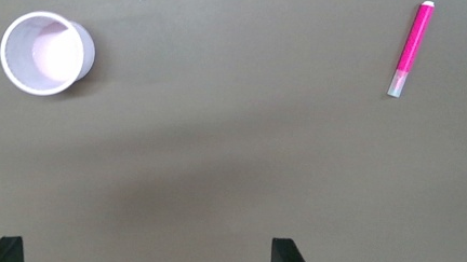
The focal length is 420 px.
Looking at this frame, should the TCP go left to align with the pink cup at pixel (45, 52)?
yes

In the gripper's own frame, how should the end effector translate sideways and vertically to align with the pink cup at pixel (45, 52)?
Shift 0.156 m to the left and 0.077 m up.

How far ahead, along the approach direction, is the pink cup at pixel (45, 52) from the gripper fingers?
Close to 0.380 m.

